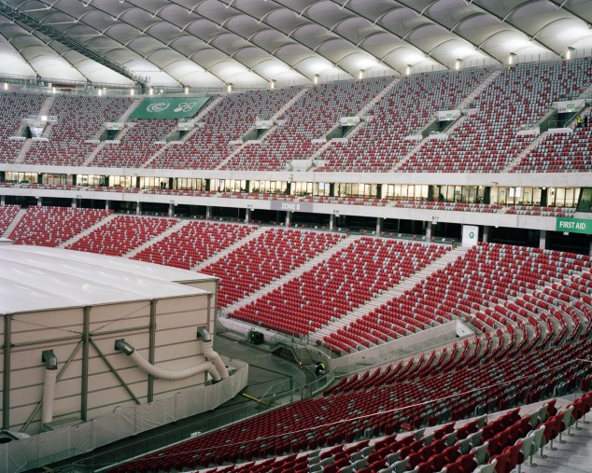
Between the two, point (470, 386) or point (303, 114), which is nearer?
point (470, 386)

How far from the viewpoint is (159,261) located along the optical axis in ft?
159

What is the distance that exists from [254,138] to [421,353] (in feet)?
134

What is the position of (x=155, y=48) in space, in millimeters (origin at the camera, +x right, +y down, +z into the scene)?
(-15437, -20616, 66438)

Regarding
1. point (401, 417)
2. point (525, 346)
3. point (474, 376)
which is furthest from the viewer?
point (525, 346)

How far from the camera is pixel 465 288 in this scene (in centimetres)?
3362

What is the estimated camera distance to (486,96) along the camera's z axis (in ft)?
177

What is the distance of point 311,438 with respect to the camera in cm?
1595

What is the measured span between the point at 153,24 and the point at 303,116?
17.4 metres

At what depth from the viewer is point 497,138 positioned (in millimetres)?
46938

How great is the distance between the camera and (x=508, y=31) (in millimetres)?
51094

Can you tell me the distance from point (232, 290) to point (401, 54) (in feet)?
106

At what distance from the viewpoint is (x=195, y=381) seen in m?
23.9

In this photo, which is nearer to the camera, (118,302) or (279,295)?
(118,302)

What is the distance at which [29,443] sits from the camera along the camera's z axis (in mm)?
17266

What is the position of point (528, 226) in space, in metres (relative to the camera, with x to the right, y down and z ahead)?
(14.65, -0.65, 38.03)

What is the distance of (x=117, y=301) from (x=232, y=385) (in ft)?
21.5

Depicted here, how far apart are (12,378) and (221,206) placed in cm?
3987

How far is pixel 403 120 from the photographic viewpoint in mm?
55656

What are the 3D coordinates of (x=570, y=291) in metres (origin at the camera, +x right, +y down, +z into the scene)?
(13.24, 2.66, 29.22)

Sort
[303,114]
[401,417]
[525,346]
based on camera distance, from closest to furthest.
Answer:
[401,417] → [525,346] → [303,114]

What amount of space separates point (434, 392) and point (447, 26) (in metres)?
40.9

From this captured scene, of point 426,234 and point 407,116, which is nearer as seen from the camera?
point 426,234
